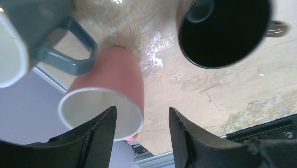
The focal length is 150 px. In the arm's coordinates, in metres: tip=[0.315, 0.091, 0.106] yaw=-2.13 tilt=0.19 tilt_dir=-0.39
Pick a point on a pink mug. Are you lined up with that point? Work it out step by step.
Pink mug: at (115, 77)
Spot straight below the gripper: (142, 109)
Error right in the image ≈ -0.025 m
Error up in the image ≈ 0.029 m
Image right, in the arm's axes = (cos(yaw), sin(yaw)) = (cos(-2.13), sin(-2.13)) = (-0.531, -0.848)
Image up, in the arm's axes = (-sin(yaw), cos(yaw)) = (0.848, -0.531)
Move = error right * image right + error up * image up = -0.025 * (-0.531, -0.848) + 0.029 * (0.848, -0.531) = (0.038, 0.006) m
New position = tip + move = (0.315, 0.091) + (0.038, 0.006) = (0.353, 0.097) m
Distance to move = sqrt(0.038^2 + 0.006^2) = 0.038 m
Lined up (within 0.02 m)? 0.038 >= 0.02, so no
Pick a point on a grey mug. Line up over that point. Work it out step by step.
Grey mug: at (31, 31)
Spot straight below the gripper: (142, 109)
Error right in the image ≈ -0.070 m
Error up in the image ≈ 0.078 m
Image right, in the arm's axes = (cos(yaw), sin(yaw)) = (cos(-2.13), sin(-2.13)) = (-0.531, -0.848)
Image up, in the arm's axes = (-sin(yaw), cos(yaw)) = (0.848, -0.531)
Move = error right * image right + error up * image up = -0.070 * (-0.531, -0.848) + 0.078 * (0.848, -0.531) = (0.103, 0.018) m
New position = tip + move = (0.315, 0.091) + (0.103, 0.018) = (0.418, 0.109) m
Distance to move = sqrt(0.103^2 + 0.018^2) = 0.105 m
Lined up before the move (within 0.02 m)? 0.105 >= 0.02, so no
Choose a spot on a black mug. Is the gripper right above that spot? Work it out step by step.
Black mug: at (224, 31)
Spot straight below the gripper: (142, 109)
Error right in the image ≈ 0.080 m
Error up in the image ≈ 0.062 m
Image right, in the arm's axes = (cos(yaw), sin(yaw)) = (cos(-2.13), sin(-2.13)) = (-0.531, -0.848)
Image up, in the arm's axes = (-sin(yaw), cos(yaw)) = (0.848, -0.531)
Move = error right * image right + error up * image up = 0.080 * (-0.531, -0.848) + 0.062 * (0.848, -0.531) = (0.010, -0.101) m
New position = tip + move = (0.315, 0.091) + (0.010, -0.101) = (0.325, -0.010) m
Distance to move = sqrt(0.010^2 + (-0.101)^2) = 0.101 m
Lined up (within 0.02 m)? 0.101 >= 0.02, so no
